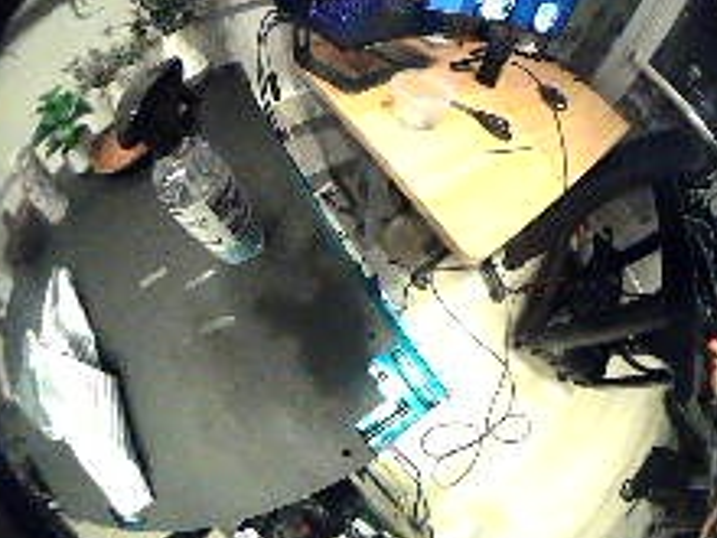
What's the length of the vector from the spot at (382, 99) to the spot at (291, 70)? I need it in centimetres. About 45.8 centimetres apart.
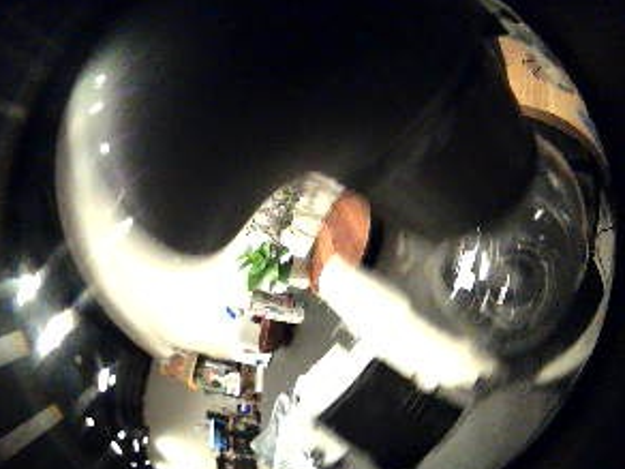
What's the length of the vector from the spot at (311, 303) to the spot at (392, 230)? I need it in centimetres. About 33.2 centimetres apart.
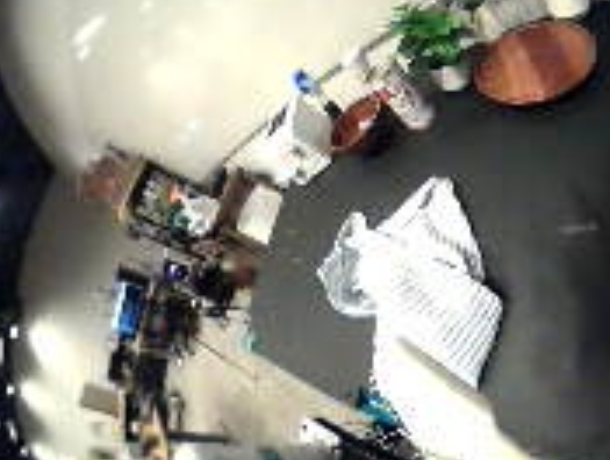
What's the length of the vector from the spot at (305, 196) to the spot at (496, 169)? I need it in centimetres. About 62.7 centimetres apart.
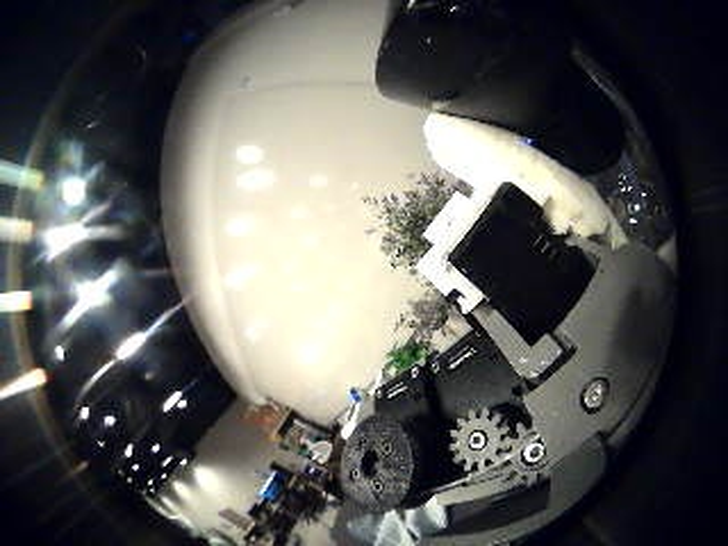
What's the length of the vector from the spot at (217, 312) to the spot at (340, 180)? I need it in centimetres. About 180.8 centimetres apart.
